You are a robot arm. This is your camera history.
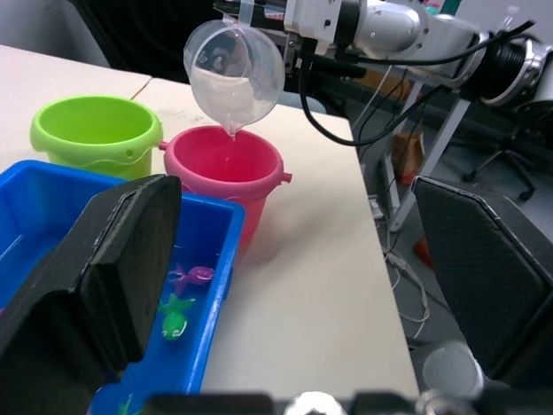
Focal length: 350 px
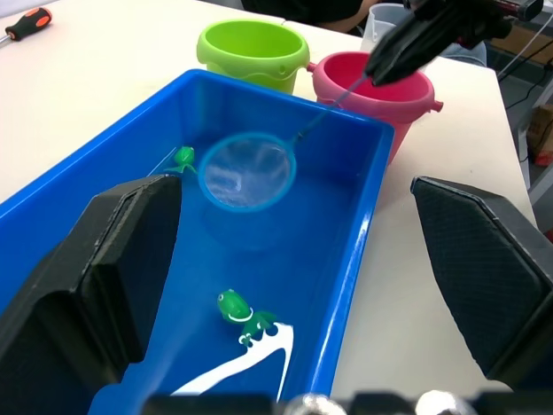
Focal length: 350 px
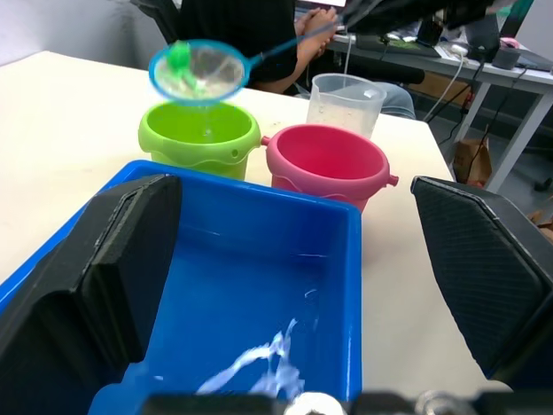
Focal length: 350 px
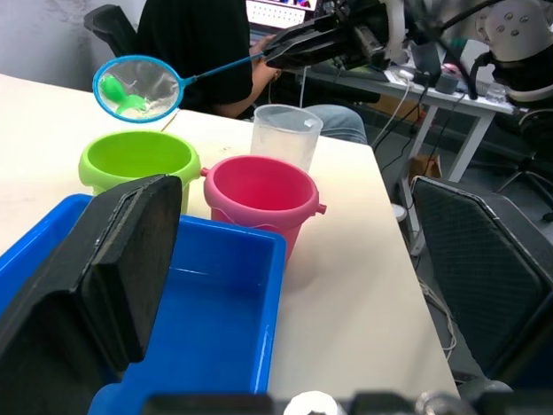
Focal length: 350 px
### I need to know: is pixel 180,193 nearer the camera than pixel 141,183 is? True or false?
false

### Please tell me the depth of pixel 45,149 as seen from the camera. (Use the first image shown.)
11 inches

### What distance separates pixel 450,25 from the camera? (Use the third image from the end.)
8 inches

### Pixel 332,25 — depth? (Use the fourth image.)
11 inches

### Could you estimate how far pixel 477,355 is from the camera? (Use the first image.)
3 inches

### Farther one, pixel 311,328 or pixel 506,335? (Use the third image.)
pixel 311,328

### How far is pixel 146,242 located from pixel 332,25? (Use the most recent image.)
10 inches

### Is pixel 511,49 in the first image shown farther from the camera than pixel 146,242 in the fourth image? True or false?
true

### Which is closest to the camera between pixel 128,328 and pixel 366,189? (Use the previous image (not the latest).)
pixel 128,328

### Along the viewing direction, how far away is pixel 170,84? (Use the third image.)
11 inches

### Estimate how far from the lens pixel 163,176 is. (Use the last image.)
3 inches

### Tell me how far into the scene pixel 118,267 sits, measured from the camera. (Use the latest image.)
2 inches

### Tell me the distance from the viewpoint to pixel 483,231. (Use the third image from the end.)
3 inches

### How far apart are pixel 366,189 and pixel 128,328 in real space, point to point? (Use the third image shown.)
9 inches

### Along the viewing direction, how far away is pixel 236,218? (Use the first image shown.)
10 inches

